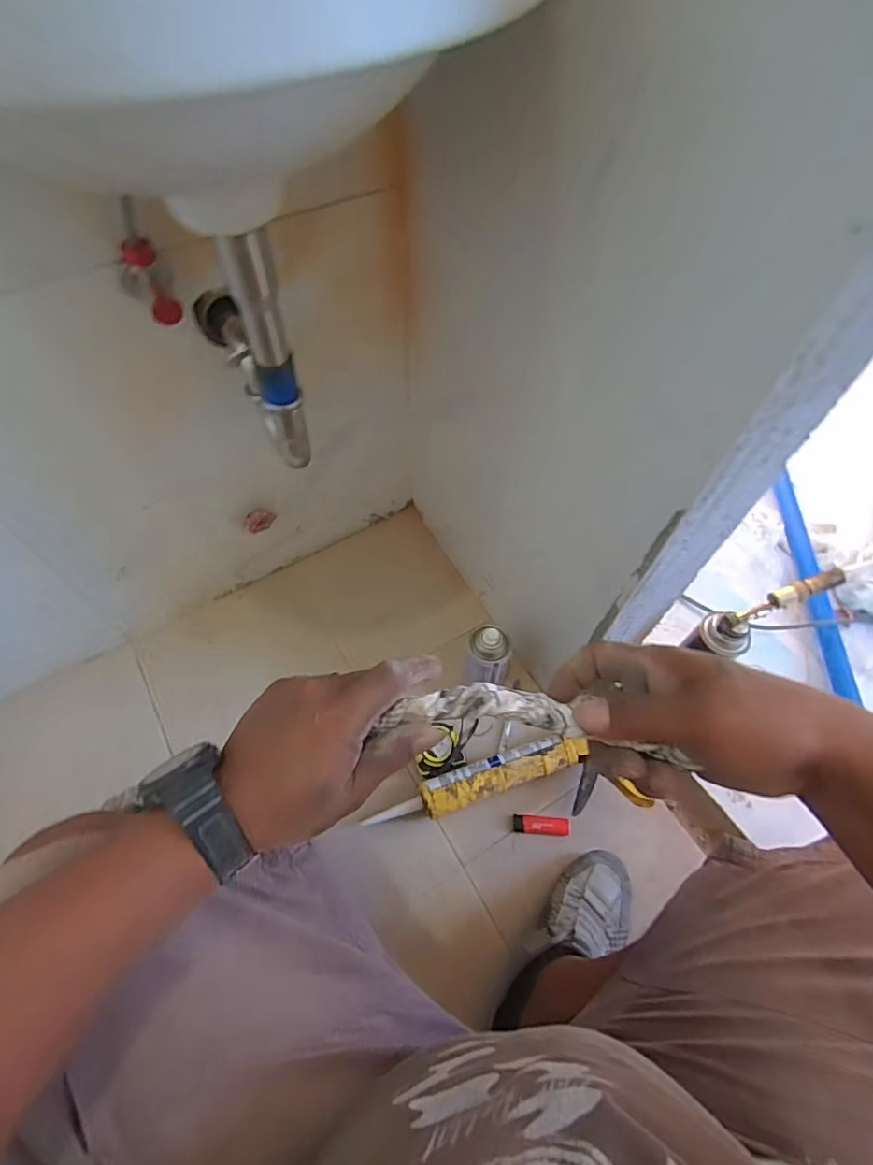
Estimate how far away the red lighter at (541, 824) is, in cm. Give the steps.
Edges: (511, 823), (570, 828)
Actual size: about 8.4 cm
Size in the image = sqrt((570 - 511)^2 + (828 - 823)^2) = 59 px
Focal length: about 540 px
Distance = focal length * actual size / size in the image = 540 * 8.4 / 59 = 76.9 cm
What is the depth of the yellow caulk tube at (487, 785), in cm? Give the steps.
Edges: (363, 823), (586, 744)
Actual size: about 34.0 cm
Size in the image = sqrt((586 - 363)^2 + (823 - 744)^2) = 237 px
Distance = focal length * actual size / size in the image = 540 * 34.0 / 237 = 77.5 cm
